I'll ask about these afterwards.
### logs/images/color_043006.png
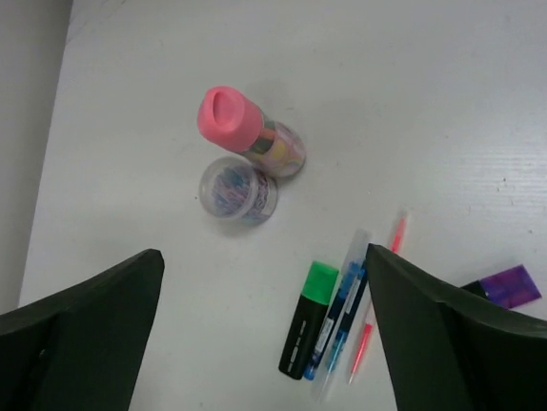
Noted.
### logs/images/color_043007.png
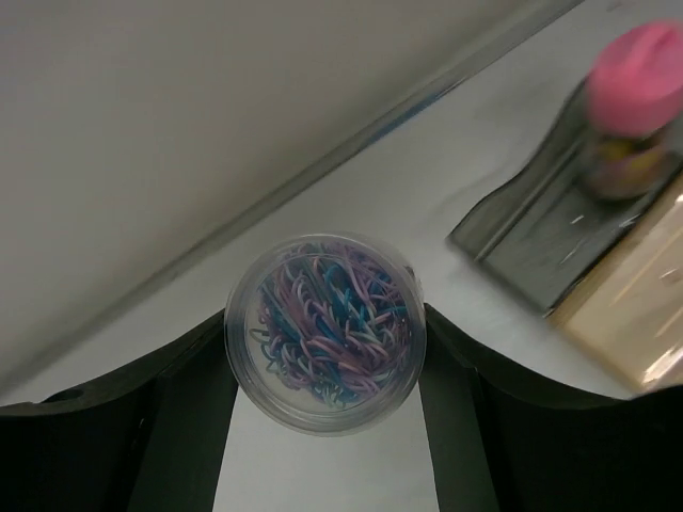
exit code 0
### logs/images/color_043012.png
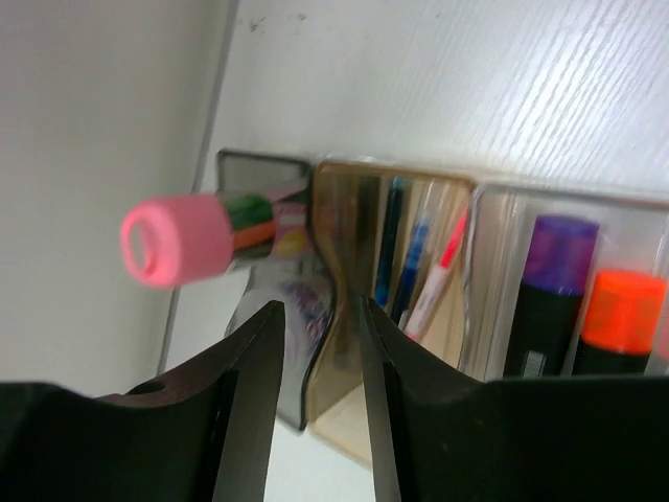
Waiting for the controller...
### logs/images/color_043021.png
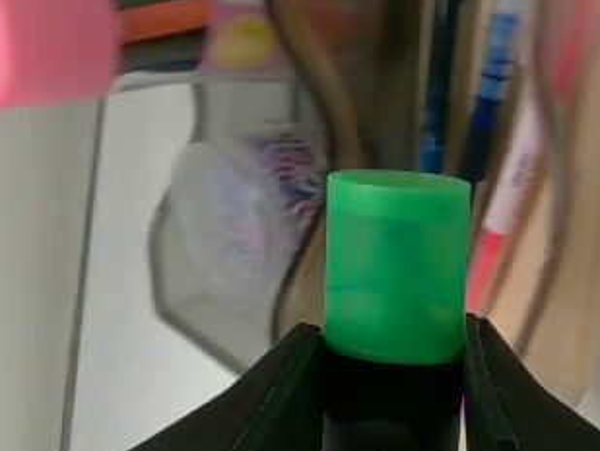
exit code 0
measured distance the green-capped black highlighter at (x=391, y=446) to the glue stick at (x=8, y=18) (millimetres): 132
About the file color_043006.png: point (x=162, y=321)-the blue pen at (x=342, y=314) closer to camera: blue pen at (x=342, y=314)
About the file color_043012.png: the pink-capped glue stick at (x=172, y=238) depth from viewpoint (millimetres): 178
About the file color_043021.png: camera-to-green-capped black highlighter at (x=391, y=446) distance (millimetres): 129
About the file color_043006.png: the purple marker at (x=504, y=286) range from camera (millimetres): 268
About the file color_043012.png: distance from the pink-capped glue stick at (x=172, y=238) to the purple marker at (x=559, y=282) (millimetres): 174
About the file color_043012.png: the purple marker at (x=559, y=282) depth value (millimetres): 187
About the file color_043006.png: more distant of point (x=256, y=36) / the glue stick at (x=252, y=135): point (x=256, y=36)
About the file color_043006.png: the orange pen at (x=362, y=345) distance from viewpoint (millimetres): 313
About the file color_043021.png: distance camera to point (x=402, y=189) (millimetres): 123
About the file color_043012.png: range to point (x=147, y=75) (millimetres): 301
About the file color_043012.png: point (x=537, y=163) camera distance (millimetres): 202
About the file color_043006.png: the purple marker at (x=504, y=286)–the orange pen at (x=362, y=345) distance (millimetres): 118
